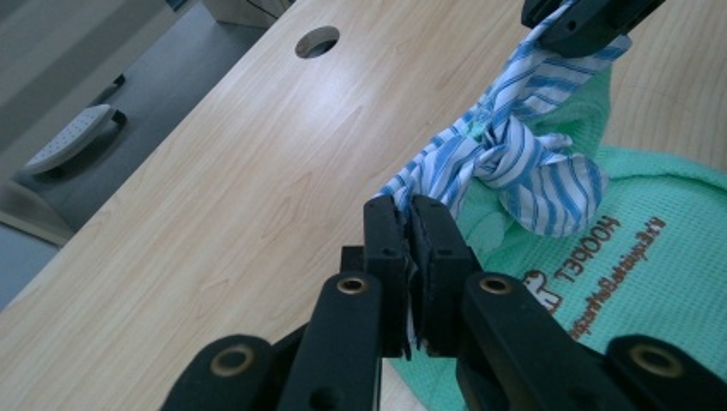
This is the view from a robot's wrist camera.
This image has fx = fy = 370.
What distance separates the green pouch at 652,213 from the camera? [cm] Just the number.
19.2

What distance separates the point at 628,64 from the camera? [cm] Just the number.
24.5

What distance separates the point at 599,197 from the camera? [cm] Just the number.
13.5

